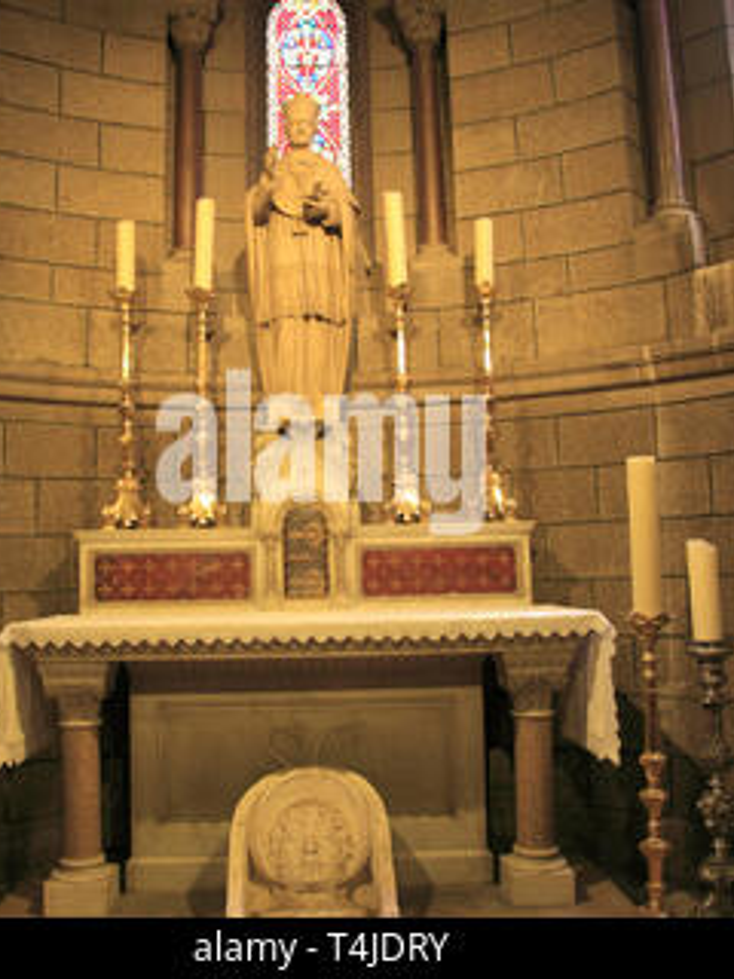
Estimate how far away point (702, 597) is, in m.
2.928
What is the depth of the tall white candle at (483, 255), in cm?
423.8
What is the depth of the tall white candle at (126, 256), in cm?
434.8
